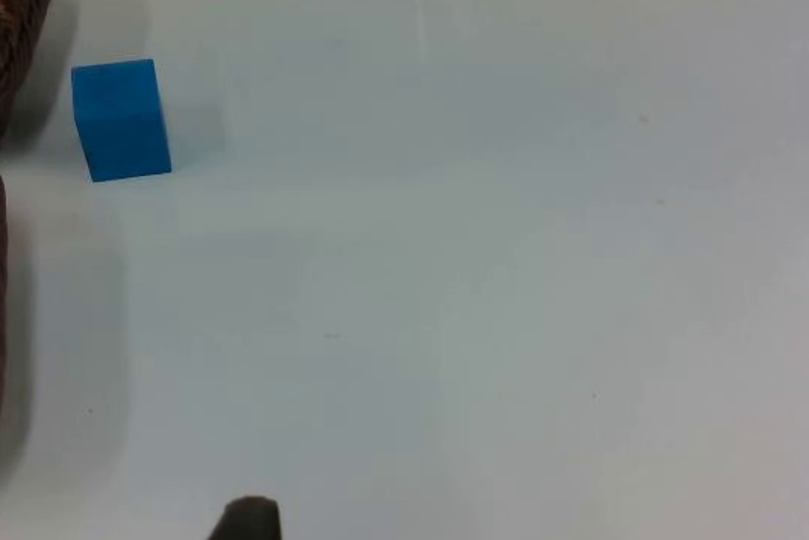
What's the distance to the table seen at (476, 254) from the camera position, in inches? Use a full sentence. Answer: In this image, the depth of the table seen at (476, 254) is roughly 20.5in.
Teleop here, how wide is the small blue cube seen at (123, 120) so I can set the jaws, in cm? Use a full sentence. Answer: The breadth of the small blue cube seen at (123, 120) is about 4.8cm.
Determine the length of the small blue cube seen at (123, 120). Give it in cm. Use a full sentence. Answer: Tip to tip, the small blue cube seen at (123, 120) measures about 6.8cm.
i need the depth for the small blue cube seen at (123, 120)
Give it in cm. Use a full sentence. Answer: The distance from the camera to the small blue cube seen at (123, 120) is 53.0cm.
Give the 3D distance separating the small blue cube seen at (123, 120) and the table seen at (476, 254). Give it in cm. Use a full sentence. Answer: The segment joining the small blue cube seen at (123, 120) and the table seen at (476, 254) has a length of 21.5cm.
